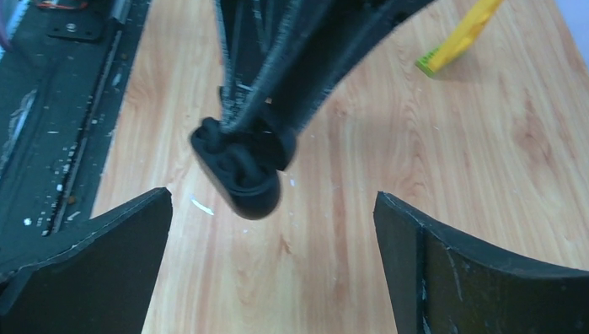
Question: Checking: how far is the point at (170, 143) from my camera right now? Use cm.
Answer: 42.2

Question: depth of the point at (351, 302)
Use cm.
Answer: 37.6

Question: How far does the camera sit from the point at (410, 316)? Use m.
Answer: 0.108

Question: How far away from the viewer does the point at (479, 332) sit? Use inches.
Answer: 2.8

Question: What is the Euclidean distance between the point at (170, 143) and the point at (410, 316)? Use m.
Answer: 0.369

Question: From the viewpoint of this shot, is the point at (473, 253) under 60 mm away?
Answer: No

